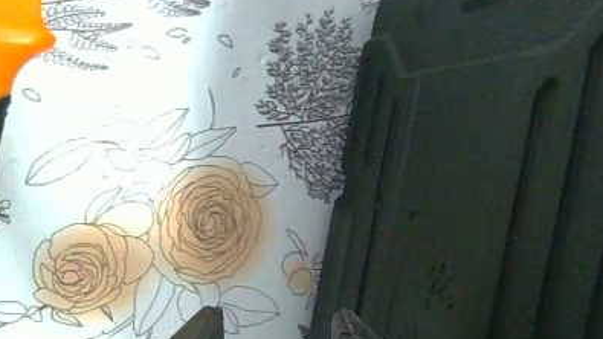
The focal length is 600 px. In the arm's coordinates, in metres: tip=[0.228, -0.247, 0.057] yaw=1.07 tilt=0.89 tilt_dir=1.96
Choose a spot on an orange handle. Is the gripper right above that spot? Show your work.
Orange handle: at (5, 31)
Going straight down, the gripper lands at: (184, 276)
Error right in the image ≈ -0.050 m
Error up in the image ≈ 0.067 m
Image right, in the arm's axes = (cos(yaw), sin(yaw)) = (cos(1.07), sin(1.07)) = (0.480, 0.877)
Image up, in the arm's axes = (-sin(yaw), cos(yaw)) = (-0.877, 0.480)
Move = error right · image right + error up · image up = -0.050 · (0.480, 0.877) + 0.067 · (-0.877, 0.480) = (-0.083, -0.012) m
Target = tip + move = (0.228, -0.247) + (-0.083, -0.012) = (0.145, -0.259) m
Length of the move = √((-0.083)² + (-0.012)²) = 0.084 m
Lined up (within 0.02 m)? 0.084 ≥ 0.02, so no
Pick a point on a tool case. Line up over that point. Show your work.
Tool case: at (551, 229)
Going straight down, the gripper lands at: (184, 276)
Error right in the image ≈ 0.029 m
Error up in the image ≈ 0.027 m
Image right, in the arm's axes = (cos(yaw), sin(yaw)) = (cos(1.07), sin(1.07)) = (0.480, 0.877)
Image up, in the arm's axes = (-sin(yaw), cos(yaw)) = (-0.877, 0.480)
Move = error right · image right + error up · image up = 0.029 · (0.480, 0.877) + 0.027 · (-0.877, 0.480) = (-0.010, 0.038) m
Target = tip + move = (0.228, -0.247) + (-0.010, 0.038) = (0.218, -0.209) m
Length of the move = √((-0.010)² + 0.038²) = 0.039 m
Already lined up (within 0.02 m)? 0.039 ≥ 0.02, so no
